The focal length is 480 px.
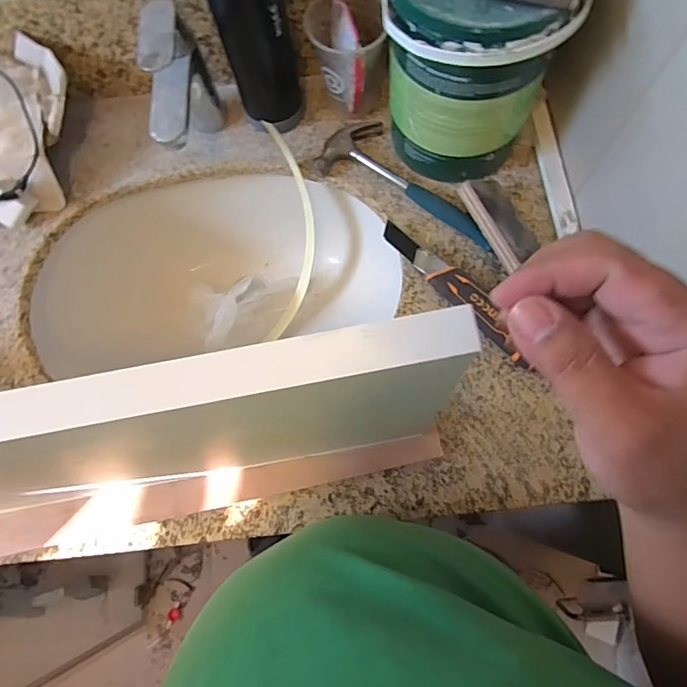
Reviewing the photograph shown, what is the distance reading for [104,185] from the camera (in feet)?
2.076

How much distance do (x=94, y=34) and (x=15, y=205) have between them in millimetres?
227

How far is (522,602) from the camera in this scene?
1.057 ft

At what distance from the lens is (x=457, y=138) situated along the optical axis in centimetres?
51.9

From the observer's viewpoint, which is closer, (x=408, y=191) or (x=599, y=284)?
(x=599, y=284)

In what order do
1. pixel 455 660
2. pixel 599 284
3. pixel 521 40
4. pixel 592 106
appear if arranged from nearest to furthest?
pixel 599 284, pixel 455 660, pixel 521 40, pixel 592 106

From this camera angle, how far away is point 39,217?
0.627 meters

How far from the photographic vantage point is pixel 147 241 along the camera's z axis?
69.1cm

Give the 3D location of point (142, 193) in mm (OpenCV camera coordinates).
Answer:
(-276, -209, 660)

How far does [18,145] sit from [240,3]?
1.080ft

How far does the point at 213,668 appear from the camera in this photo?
0.911 feet

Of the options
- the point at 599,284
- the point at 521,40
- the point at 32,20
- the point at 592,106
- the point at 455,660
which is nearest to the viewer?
the point at 599,284

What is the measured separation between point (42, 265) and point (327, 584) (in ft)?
1.820

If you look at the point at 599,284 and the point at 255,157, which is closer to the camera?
the point at 599,284

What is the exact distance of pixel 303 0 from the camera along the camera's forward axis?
549 millimetres

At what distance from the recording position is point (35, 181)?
1.933ft

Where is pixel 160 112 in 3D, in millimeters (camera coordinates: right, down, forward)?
(-192, -245, 501)

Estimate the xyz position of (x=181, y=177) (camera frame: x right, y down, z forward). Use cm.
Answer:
(-21.3, -22.0, 63.0)

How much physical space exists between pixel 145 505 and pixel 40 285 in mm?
332

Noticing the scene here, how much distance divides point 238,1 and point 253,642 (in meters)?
0.558

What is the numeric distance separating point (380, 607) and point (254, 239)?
62.0cm

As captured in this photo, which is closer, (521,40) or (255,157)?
(521,40)

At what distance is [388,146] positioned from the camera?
61.5 centimetres
